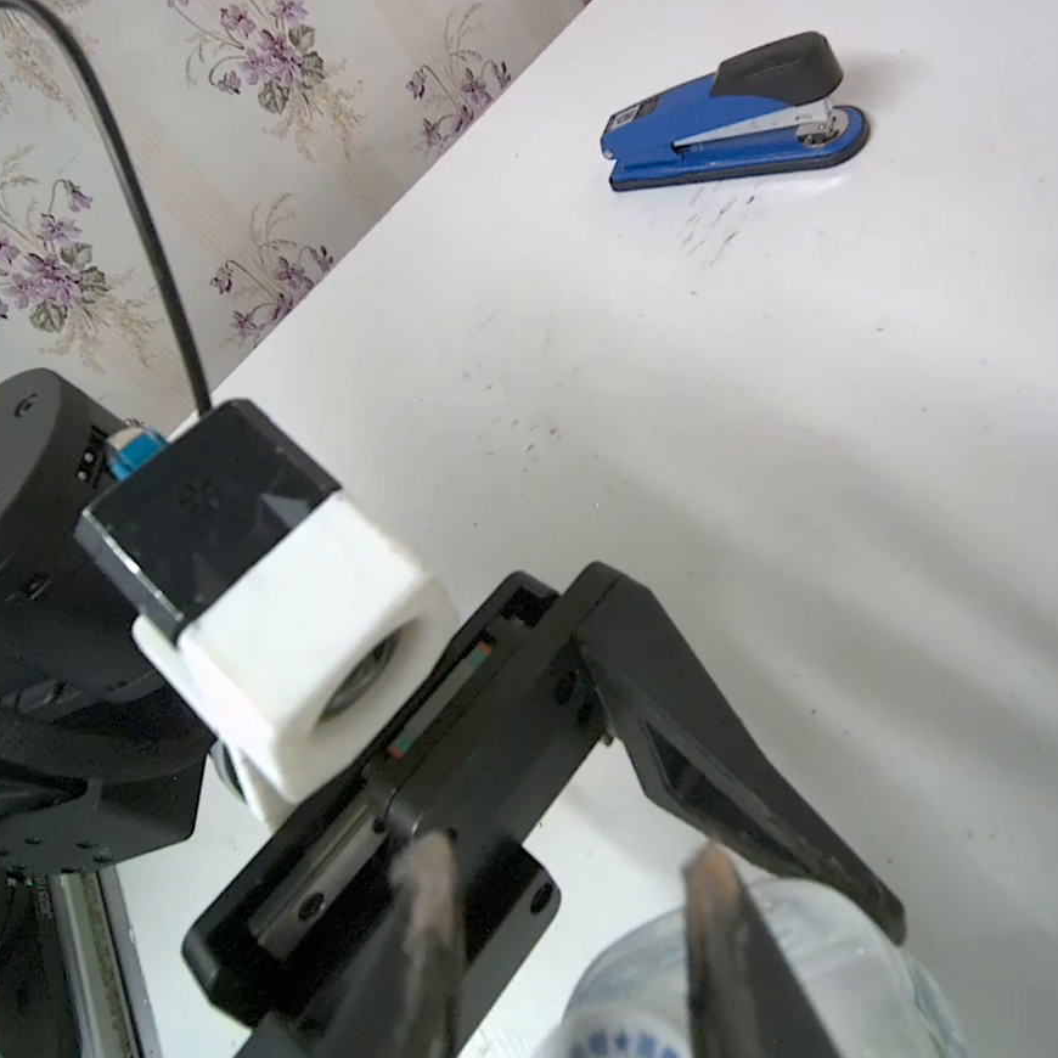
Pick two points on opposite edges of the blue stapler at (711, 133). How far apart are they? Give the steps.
Actual span ≈ 13.4 cm
Edge pixels: (615, 166), (833, 93)
Span in pixels = √((833 - 615)² + (166 - 93)²) = 230 px
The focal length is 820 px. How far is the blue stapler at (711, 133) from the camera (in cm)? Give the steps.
Depth = focal length × actual span / span in pixels = 820 × 13.4 / 230 = 47.8 cm
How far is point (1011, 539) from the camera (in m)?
0.304
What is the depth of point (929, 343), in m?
0.365
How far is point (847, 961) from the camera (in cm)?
12.5
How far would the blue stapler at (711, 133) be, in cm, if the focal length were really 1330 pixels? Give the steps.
Depth = focal length × actual span / span in pixels = 1330 × 13.4 / 230 = 77.5 cm
